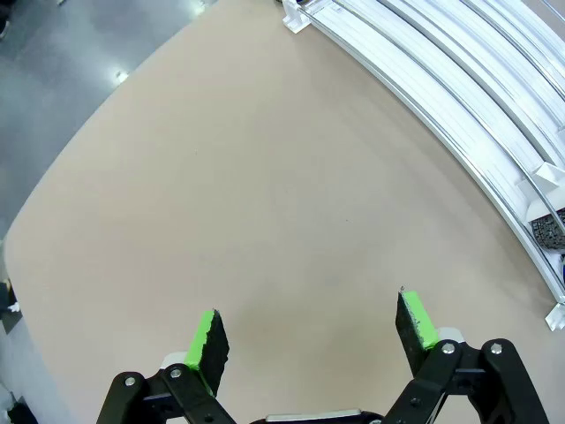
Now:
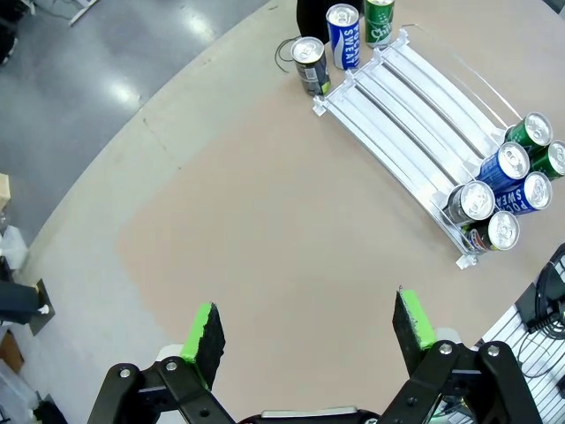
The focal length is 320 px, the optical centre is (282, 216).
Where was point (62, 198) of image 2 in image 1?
[35, 186]
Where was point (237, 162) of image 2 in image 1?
[149, 118]
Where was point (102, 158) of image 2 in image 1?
[76, 142]
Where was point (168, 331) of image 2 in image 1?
[59, 385]
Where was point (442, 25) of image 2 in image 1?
out of view
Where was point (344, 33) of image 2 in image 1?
out of view
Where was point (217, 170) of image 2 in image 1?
[120, 133]
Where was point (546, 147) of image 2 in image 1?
out of view
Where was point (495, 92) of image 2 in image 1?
out of view
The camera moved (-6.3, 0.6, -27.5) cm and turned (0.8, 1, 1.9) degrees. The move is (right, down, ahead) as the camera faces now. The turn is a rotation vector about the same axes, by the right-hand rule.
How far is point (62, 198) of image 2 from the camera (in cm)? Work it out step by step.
Match in image 1: (35, 186)
Lens distortion: too large to triangulate
Depth ~ 176.9 cm
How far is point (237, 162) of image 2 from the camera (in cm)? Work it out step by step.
Match in image 1: (149, 118)
Lens distortion: too large to triangulate
Depth ~ 57.3 cm
